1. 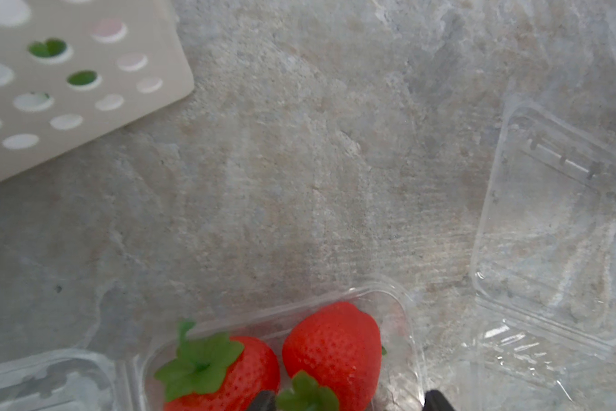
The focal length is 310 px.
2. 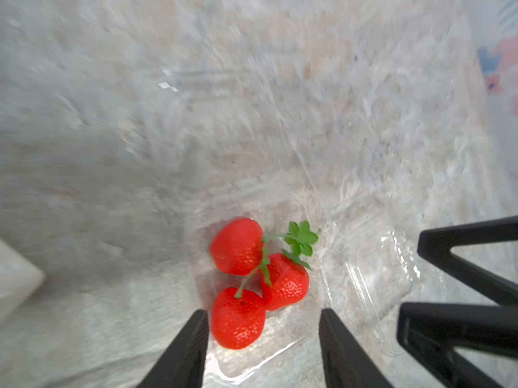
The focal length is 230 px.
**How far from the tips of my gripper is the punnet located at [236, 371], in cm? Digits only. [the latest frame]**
11.9

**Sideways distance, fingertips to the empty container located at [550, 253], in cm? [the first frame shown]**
11.8 right

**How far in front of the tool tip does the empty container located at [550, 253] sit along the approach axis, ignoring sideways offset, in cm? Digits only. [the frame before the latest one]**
9.3

